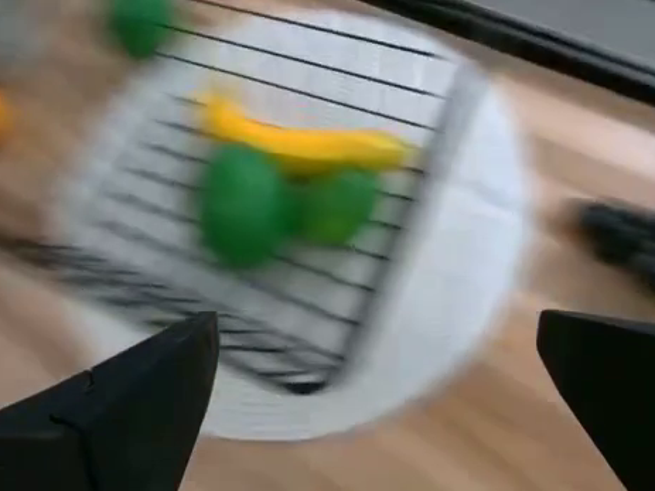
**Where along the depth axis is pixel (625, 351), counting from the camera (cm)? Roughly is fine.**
8 cm

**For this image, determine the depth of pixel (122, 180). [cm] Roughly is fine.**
40 cm

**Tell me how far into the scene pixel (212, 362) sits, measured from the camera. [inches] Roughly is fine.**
4 in

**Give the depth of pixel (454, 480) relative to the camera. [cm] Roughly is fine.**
27 cm

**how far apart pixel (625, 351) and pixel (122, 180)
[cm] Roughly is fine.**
40 cm

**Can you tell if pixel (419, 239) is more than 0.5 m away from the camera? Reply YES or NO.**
NO

